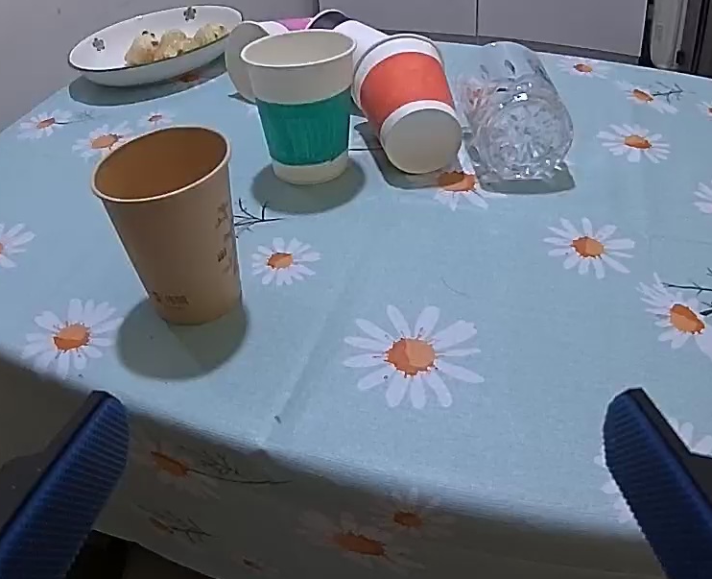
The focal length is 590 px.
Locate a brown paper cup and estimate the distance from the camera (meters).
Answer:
[175, 238], 0.265 meters

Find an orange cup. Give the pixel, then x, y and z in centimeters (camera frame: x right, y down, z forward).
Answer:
(406, 107), at (3.3, -11.9, 37.3)

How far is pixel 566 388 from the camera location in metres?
0.264

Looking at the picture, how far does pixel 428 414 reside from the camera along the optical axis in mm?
260

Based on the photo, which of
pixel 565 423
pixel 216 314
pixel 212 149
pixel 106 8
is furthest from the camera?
pixel 106 8

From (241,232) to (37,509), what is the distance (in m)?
0.303

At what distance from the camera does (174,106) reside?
52.2 cm

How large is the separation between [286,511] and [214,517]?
7.6 centimetres

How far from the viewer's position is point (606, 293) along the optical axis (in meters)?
0.308

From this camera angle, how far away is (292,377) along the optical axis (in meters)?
0.281

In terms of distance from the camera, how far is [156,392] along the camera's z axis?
27.6 centimetres

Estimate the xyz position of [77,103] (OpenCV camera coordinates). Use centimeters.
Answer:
(-29.9, -19.3, 55.7)

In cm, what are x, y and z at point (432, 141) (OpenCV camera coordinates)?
(5.1, -9.9, 38.6)

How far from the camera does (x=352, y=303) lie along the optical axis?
317 millimetres

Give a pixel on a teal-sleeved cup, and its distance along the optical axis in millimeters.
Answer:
(299, 117), 365 millimeters

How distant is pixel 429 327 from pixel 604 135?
256mm

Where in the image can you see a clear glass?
[513,120]

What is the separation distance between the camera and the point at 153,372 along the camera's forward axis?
286 mm

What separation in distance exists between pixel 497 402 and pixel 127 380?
0.596 ft

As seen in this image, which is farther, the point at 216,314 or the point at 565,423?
the point at 216,314

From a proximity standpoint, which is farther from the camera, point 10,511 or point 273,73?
point 273,73
